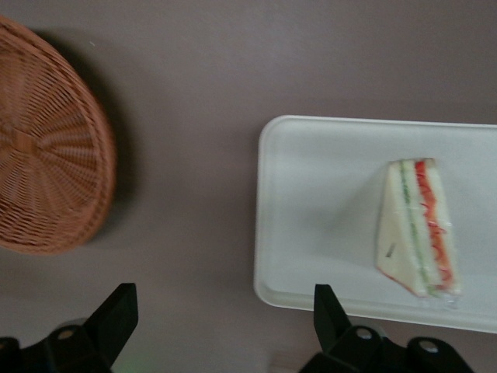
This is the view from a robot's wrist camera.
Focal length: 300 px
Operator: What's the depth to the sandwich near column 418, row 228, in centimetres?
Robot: 29.7
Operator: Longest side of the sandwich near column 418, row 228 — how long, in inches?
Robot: 5.8
